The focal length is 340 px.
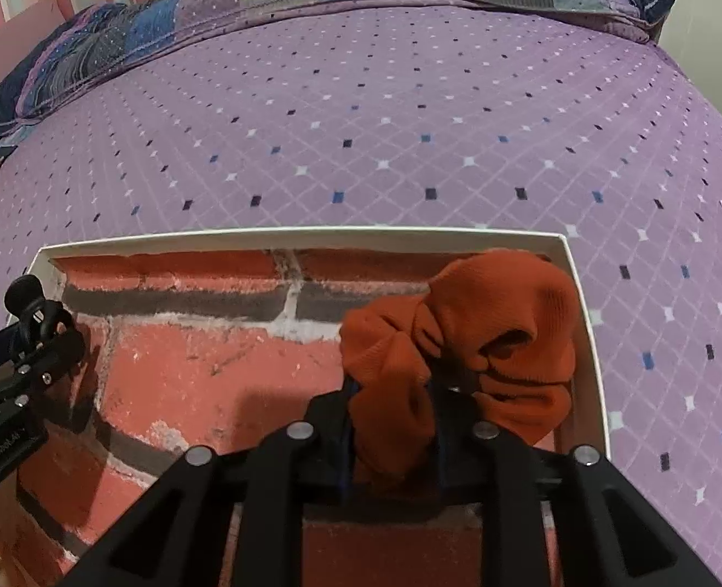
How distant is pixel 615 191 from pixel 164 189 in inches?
12.72

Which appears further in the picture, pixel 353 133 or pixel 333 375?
pixel 353 133

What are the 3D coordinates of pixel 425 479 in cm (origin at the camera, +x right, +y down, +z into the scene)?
(1.7, 5.3, 8.4)

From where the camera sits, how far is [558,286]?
0.252 ft

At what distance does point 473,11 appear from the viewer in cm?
42.5

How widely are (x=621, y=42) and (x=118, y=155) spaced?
885mm

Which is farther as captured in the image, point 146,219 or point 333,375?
point 146,219

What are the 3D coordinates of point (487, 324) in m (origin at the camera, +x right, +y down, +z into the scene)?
(0.032, 0.008, 0.082)

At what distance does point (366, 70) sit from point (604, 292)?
29.8 centimetres

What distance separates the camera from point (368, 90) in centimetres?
26.1

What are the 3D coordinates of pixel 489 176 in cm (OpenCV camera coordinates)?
(7.6, -7.0, 18.3)

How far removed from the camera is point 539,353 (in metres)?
0.082

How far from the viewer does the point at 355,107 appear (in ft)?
0.798

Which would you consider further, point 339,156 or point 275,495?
point 339,156

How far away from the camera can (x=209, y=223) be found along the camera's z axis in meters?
0.192

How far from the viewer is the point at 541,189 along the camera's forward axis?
174 mm

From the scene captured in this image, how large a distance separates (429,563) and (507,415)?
0.067 meters

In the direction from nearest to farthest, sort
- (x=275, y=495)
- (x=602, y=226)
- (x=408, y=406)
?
1. (x=275, y=495)
2. (x=408, y=406)
3. (x=602, y=226)

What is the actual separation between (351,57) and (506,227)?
0.972 feet

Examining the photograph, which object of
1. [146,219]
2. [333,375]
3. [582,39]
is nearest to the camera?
[333,375]

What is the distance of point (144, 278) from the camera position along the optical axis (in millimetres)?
173

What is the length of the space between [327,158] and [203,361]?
14.5 centimetres

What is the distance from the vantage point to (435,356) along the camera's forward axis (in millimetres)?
96
